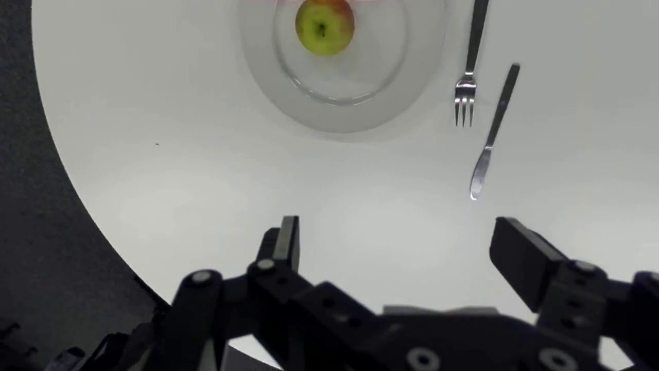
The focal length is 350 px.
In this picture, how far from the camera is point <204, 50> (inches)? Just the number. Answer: 19.9
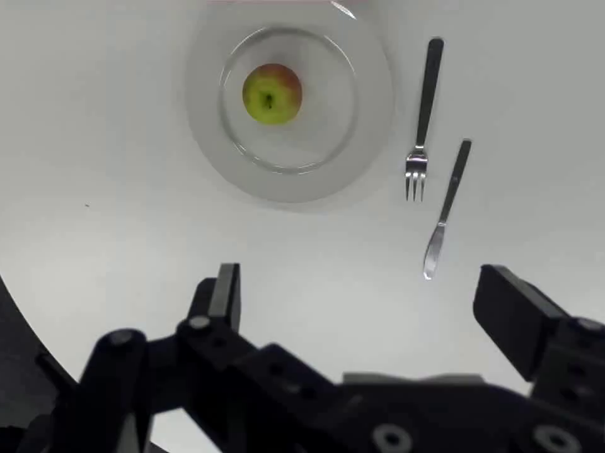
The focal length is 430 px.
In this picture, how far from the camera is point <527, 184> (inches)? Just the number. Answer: 21.7
